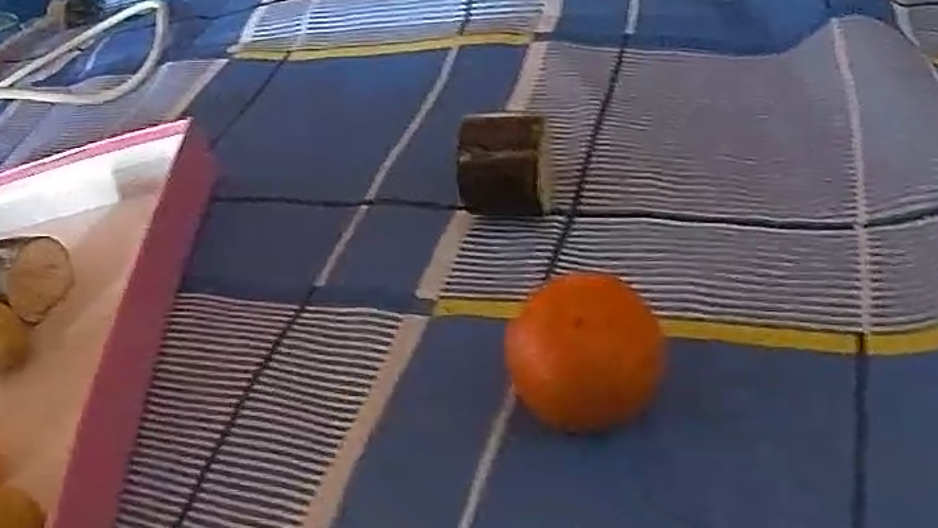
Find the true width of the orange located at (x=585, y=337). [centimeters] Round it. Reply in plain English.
A grasp on the orange located at (x=585, y=337) requires a jaw opening of about 4 centimeters.
